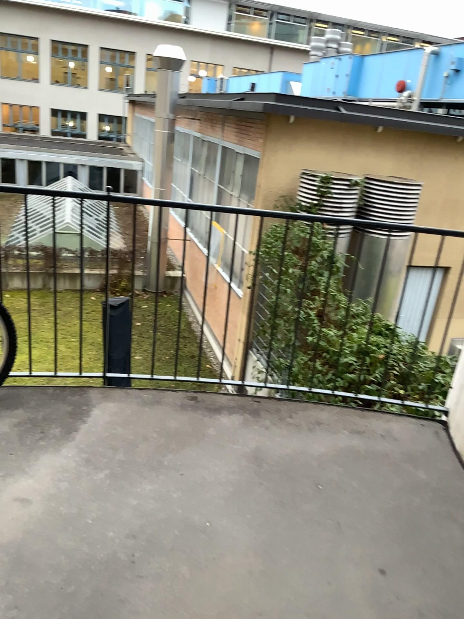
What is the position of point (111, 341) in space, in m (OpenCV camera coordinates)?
(-0.63, 0.20, 2.71)

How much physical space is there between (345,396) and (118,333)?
50.6 inches

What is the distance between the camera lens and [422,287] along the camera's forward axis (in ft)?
8.69

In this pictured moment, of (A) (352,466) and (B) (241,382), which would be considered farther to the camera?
(B) (241,382)

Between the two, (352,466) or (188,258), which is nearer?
(352,466)

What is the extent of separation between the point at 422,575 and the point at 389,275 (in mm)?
1397

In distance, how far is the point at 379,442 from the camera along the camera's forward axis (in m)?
2.54

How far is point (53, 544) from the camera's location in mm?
1755

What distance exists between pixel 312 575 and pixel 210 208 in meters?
1.68

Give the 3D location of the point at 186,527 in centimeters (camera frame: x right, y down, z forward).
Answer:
(-17, 83, 190)

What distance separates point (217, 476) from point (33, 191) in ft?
5.24

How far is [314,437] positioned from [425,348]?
0.80 meters

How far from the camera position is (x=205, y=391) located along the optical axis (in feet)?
9.23

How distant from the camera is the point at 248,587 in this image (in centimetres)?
169

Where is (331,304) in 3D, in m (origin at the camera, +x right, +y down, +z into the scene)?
(0.53, 0.01, 2.73)

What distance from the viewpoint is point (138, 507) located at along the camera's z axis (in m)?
1.96

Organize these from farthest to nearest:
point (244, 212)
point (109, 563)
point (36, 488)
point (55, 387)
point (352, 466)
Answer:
1. point (55, 387)
2. point (244, 212)
3. point (352, 466)
4. point (36, 488)
5. point (109, 563)

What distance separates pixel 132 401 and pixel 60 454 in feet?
1.76

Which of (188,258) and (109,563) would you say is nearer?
(109,563)

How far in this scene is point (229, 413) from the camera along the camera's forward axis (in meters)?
2.66

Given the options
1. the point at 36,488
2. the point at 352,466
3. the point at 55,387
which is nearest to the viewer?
the point at 36,488

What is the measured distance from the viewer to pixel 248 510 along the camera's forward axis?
6.61 feet

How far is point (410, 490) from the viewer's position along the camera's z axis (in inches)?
87.9
